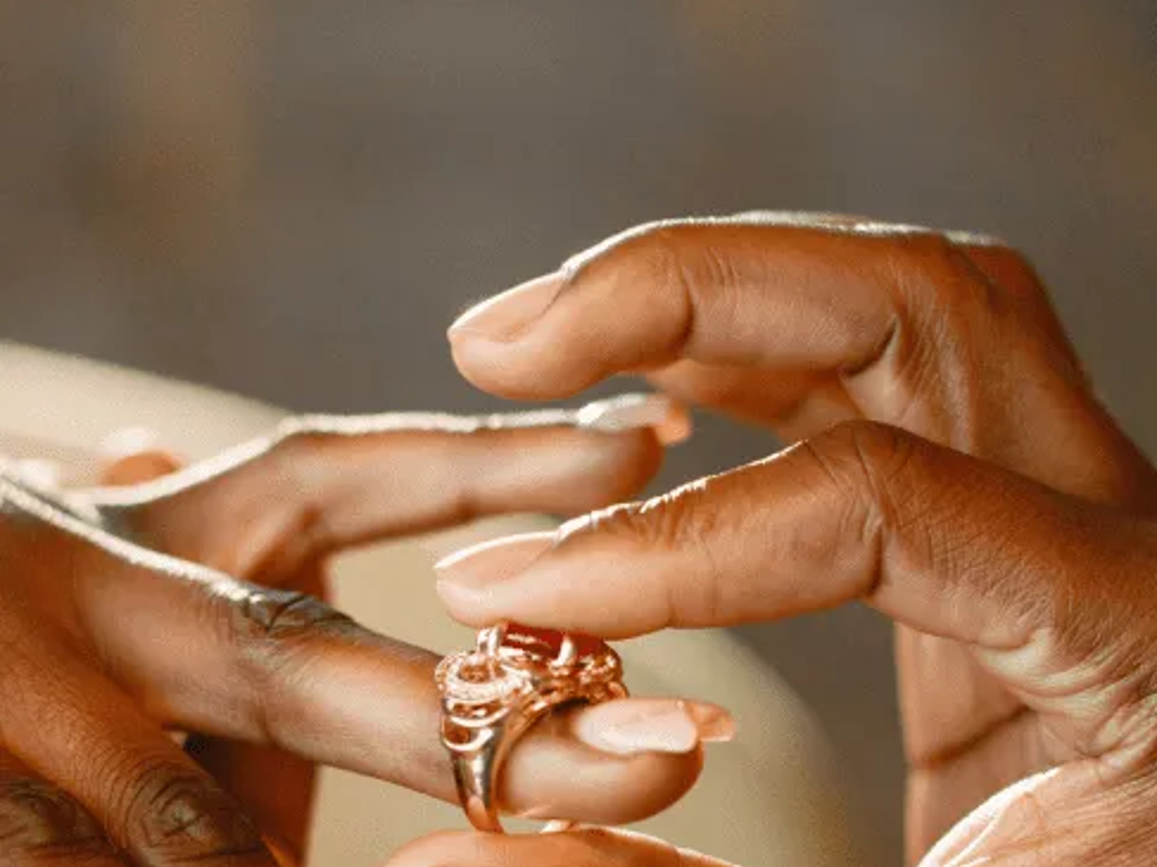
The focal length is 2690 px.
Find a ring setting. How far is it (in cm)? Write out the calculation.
Position in the image: (511, 701)
Edges: (454, 777), (571, 635)
Span in pixels = sqrt((571 - 454)**2 + (777 - 635)**2) = 184 px
True span ~ 2.0 cm
Depth = focal length * true span / span in pixels = 2690 * 2.0 / 184 = 29.2 cm
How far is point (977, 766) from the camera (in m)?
0.34
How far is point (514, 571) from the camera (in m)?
0.28
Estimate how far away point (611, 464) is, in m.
0.35
